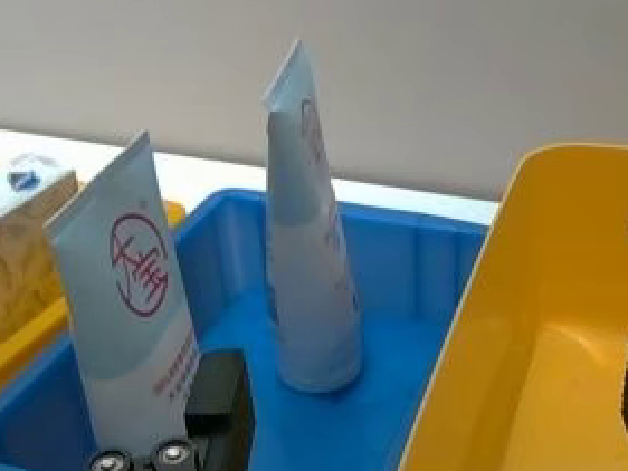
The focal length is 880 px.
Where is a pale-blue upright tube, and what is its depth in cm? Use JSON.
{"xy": [309, 260], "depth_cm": 39.6}
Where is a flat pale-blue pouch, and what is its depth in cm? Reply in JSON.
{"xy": [132, 318], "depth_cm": 30.7}
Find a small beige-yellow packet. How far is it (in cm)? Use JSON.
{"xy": [7, 255], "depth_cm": 42.4}
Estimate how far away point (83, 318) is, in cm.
29.2
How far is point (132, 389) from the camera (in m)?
0.312
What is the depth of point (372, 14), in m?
0.566
